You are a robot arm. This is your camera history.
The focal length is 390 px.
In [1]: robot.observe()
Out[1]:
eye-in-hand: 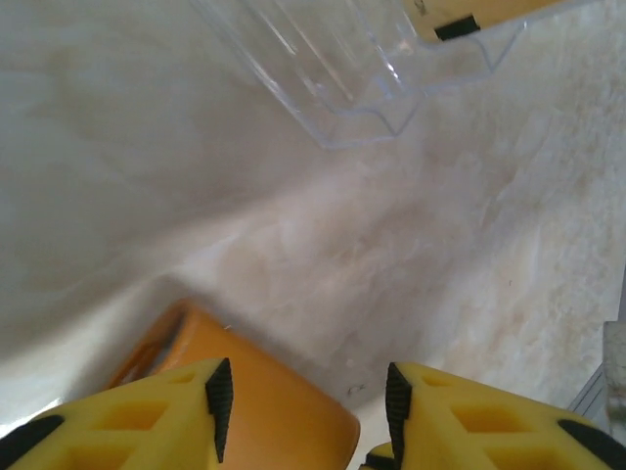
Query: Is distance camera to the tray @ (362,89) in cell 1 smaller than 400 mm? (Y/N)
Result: Y.
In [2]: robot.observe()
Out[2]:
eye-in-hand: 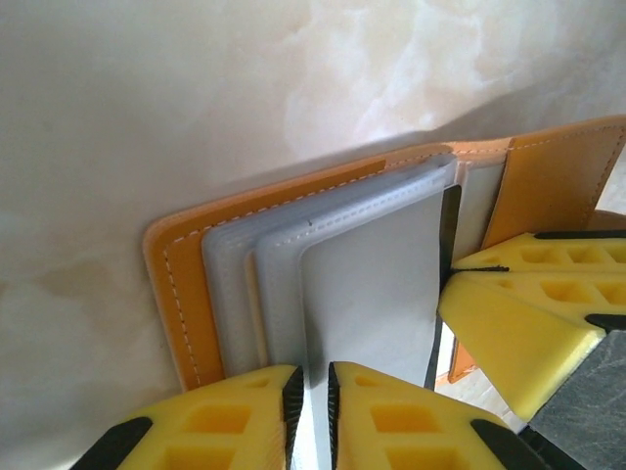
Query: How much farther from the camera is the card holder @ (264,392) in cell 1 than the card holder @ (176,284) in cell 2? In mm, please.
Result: 56 mm.
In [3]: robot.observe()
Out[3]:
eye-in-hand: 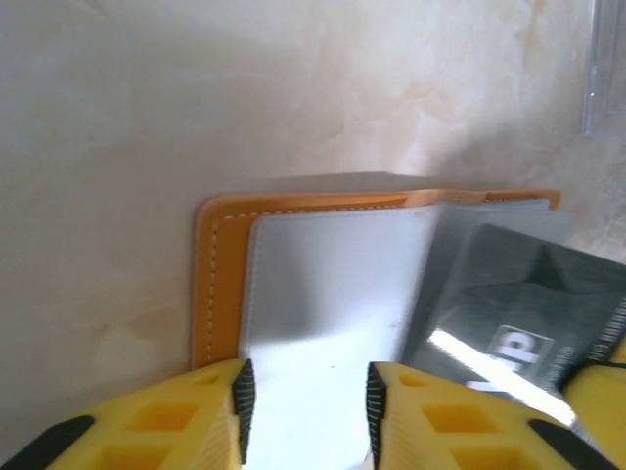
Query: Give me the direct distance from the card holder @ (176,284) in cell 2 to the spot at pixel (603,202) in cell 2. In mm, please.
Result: 255 mm.
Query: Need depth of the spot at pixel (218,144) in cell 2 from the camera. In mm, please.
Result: 70 mm.
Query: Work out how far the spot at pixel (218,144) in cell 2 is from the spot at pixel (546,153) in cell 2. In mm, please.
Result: 102 mm.
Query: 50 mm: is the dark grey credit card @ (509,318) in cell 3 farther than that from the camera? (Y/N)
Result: Y.
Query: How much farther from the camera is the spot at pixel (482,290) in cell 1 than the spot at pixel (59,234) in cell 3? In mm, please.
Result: 182 mm.
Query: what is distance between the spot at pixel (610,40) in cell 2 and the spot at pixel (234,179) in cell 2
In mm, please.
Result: 160 mm.
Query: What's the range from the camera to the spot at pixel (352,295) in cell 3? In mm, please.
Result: 104 mm.
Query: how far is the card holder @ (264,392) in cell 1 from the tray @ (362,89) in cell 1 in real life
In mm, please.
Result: 118 mm.
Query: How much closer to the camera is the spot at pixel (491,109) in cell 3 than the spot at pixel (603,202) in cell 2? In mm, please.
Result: 97 mm.
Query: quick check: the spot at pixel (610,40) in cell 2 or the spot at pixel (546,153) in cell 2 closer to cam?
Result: The spot at pixel (546,153) in cell 2.
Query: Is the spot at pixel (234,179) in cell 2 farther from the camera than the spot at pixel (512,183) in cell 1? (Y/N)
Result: N.
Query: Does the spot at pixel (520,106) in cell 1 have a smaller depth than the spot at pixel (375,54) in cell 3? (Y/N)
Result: N.
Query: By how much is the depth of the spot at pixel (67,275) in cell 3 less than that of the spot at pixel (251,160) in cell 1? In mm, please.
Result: 63 mm.
